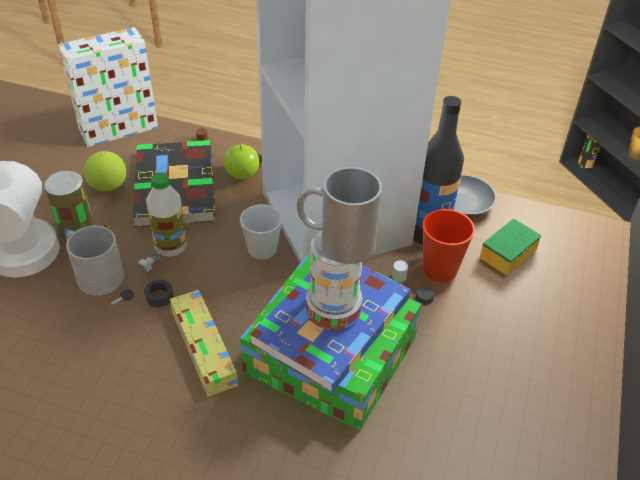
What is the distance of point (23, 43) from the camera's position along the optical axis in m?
3.101

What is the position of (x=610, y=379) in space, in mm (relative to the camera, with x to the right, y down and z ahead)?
(469, 225, 1208)

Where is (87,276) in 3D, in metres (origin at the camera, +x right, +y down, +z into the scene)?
(-0.396, 0.062, 1.274)

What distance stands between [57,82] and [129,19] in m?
0.537

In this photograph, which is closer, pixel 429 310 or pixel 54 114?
pixel 429 310

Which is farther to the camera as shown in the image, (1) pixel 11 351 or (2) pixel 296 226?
(2) pixel 296 226

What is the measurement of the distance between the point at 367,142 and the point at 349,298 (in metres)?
0.267

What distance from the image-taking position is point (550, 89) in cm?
295.3

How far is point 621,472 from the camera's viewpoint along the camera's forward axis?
1.068m

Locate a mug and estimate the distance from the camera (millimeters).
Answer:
[344, 219], 962 millimeters

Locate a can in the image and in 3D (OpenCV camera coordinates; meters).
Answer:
[68,202], at (-0.447, -0.067, 1.331)

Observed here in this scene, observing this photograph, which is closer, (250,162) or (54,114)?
(250,162)

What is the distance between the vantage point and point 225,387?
1.170 m

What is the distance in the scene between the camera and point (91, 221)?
1403 mm

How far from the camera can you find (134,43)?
59.05 inches

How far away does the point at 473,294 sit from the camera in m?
1.331

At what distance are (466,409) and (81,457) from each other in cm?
58.1

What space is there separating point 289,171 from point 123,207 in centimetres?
33.4

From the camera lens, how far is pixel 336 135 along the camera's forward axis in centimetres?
115.8
